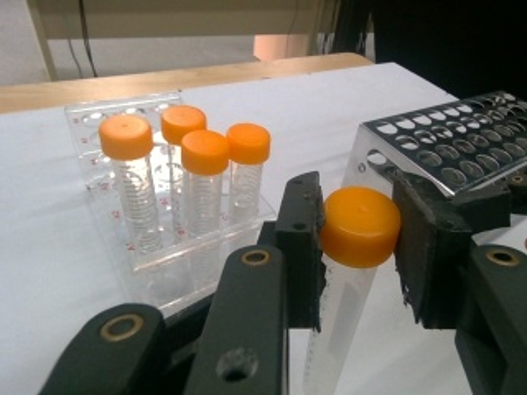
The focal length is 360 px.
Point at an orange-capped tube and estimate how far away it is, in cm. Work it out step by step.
Pixel: (205, 144)
Opposite edges: (185, 183), (221, 183)
Size in the image = 221 - 185 = 36 px
Physical size: about 1.6 cm
Depth = focal length * physical size / size in the image = 360 * 1.6 / 36 = 16.0 cm
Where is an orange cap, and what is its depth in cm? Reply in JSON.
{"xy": [359, 232], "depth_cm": 9.4}
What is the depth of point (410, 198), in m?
0.094
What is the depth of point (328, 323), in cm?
12.6
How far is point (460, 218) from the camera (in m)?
0.082
